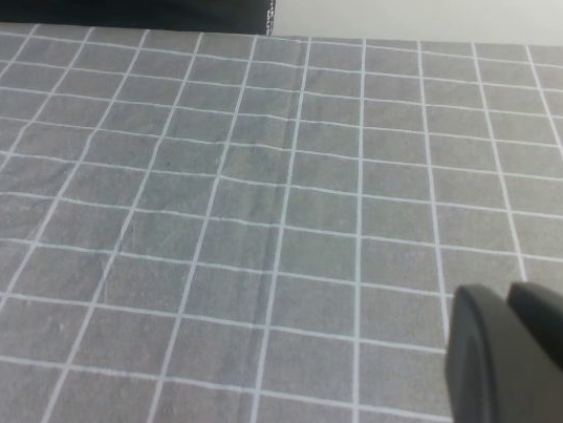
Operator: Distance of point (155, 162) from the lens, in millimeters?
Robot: 484 mm.
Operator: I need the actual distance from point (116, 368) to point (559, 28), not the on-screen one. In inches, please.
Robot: 28.8 in.
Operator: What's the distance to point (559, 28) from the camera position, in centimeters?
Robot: 83.3 cm.
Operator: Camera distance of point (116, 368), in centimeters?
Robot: 34.6 cm.
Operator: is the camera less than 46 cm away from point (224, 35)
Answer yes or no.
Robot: No.
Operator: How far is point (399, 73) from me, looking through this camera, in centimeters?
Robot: 61.4 cm.
